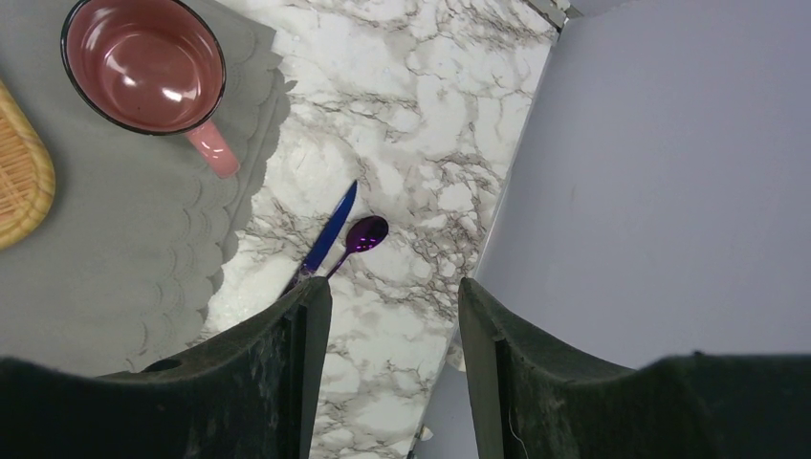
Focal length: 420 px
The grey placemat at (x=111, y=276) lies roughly 33.8 cm from the fingertips.
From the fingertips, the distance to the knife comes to 33.2 cm.
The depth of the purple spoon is 47.1 cm.
